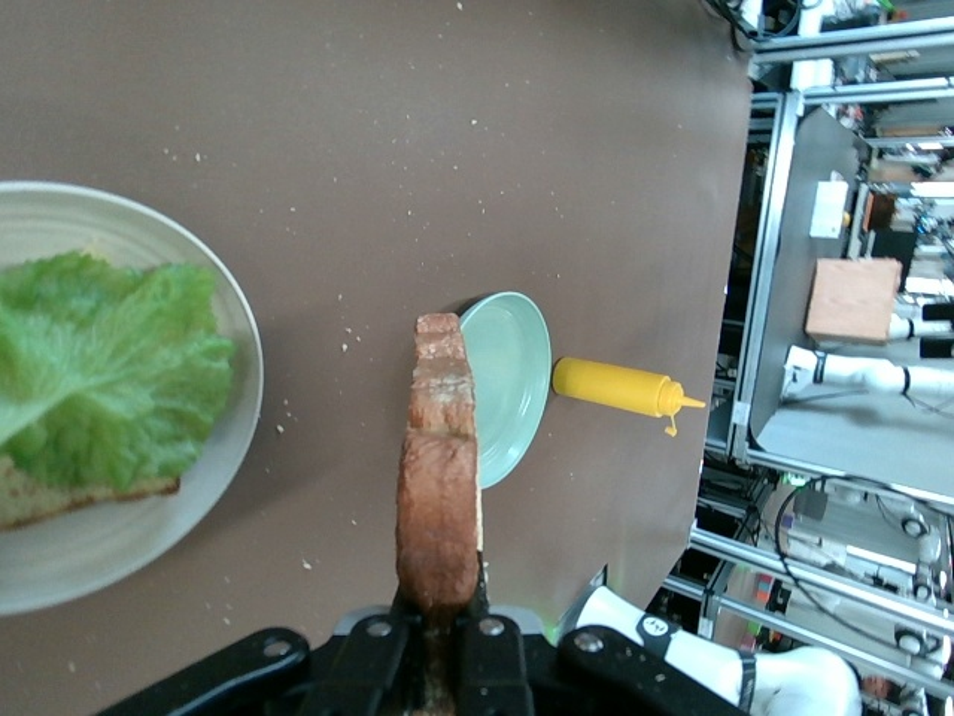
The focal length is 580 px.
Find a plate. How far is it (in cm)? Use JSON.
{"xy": [504, 327], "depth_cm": 59.1}
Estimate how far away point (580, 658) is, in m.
0.105
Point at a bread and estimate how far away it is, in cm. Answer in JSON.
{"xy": [438, 495], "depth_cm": 12.7}
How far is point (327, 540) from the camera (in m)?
0.458
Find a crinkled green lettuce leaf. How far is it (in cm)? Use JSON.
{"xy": [117, 364], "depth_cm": 28.5}
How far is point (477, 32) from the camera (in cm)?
49.5
